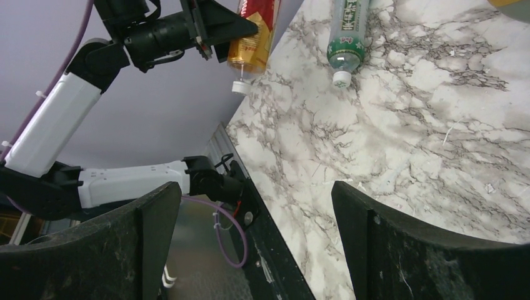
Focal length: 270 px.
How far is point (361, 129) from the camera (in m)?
0.448
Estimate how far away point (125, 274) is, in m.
0.090
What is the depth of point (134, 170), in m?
0.523
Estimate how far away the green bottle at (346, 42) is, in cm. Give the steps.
Real size ≈ 5.9 cm
Edges: (329, 41), (364, 44)
Size in the image = √((364 − 329)² + (44 − 41)²) = 35 px
Depth = focal length × real size / size in the image = 270 × 5.9 / 35 = 45.5 cm
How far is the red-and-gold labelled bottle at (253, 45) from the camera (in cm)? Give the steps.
Real size ≈ 5.8 cm
Edges: (234, 41), (270, 49)
Size in the image = √((270 − 234)² + (49 − 41)²) = 37 px
Depth = focal length × real size / size in the image = 270 × 5.8 / 37 = 42.3 cm
